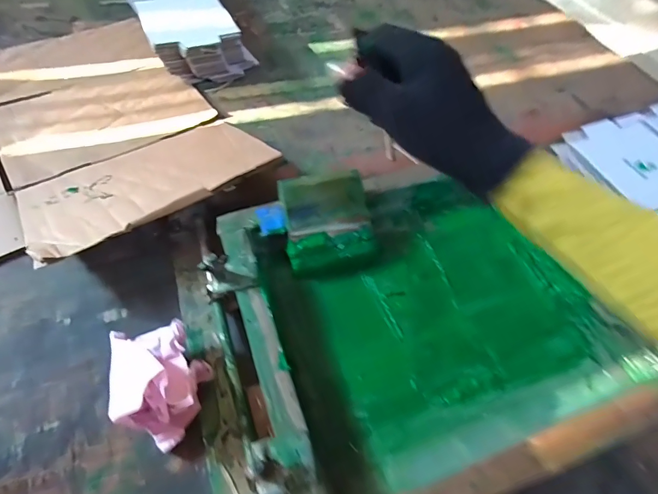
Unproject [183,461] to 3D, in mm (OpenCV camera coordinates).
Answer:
(-135, 199, 338)

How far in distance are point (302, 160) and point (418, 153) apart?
308 mm

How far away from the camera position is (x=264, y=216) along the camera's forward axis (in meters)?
0.438

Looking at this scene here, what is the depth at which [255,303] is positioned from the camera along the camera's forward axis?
0.377 m

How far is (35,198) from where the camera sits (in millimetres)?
467

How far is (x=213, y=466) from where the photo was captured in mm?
336

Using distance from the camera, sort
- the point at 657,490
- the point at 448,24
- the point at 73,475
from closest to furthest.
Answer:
the point at 73,475 → the point at 657,490 → the point at 448,24

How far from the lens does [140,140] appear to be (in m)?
0.567

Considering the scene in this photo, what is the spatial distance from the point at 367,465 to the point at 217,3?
2.508 ft

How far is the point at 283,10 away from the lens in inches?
33.56

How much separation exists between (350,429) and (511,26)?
3.238 ft

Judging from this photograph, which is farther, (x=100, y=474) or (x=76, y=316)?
(x=76, y=316)

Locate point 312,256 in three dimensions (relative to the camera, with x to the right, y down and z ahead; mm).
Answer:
(-20, 10, 429)

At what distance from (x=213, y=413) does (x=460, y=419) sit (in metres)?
0.243

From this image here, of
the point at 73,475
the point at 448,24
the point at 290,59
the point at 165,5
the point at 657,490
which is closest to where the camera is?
the point at 73,475

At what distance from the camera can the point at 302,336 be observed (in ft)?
1.324

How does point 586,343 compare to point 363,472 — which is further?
point 586,343

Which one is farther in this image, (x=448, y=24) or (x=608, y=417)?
(x=448, y=24)

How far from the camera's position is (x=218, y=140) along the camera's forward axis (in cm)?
52.7

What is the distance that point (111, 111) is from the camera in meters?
0.590

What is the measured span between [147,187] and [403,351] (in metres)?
0.362

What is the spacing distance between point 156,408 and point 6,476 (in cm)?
15.2

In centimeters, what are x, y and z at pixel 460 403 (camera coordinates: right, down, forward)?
(13.1, 15.7, 37.3)
